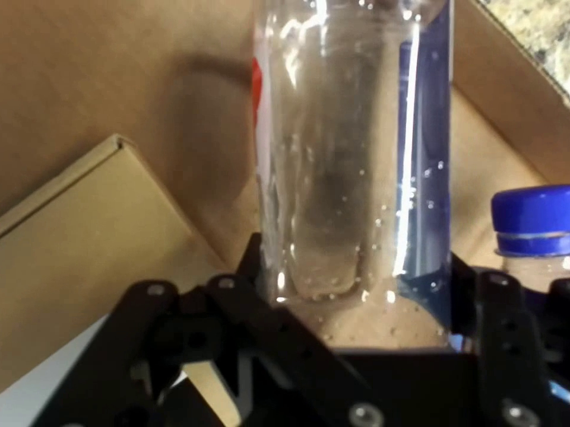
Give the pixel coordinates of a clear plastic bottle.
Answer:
[331, 149]

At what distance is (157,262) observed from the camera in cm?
15.9

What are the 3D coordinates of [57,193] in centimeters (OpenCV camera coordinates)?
(-8.2, -0.7, 15.3)

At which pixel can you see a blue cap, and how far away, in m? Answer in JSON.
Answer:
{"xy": [542, 219], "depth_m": 0.150}

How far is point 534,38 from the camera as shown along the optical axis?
0.633 ft

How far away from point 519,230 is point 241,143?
112 millimetres

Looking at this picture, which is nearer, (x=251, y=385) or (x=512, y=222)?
(x=251, y=385)

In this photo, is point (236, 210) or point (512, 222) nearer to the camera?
point (512, 222)

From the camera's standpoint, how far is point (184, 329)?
112 mm

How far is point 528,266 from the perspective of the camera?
0.508 feet

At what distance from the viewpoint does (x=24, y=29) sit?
0.578 ft

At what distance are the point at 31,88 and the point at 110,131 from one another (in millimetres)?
37

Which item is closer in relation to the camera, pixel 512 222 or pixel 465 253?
pixel 512 222

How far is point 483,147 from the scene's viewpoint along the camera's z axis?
19.5 cm

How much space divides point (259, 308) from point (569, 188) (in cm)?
11.6

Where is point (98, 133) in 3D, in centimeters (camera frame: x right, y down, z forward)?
(-7.9, -3.4, 18.1)

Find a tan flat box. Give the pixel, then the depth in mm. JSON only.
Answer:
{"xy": [56, 237], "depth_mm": 154}

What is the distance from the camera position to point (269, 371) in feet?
0.28

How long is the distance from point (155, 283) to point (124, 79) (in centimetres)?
10.6

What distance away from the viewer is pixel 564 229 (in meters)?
0.15
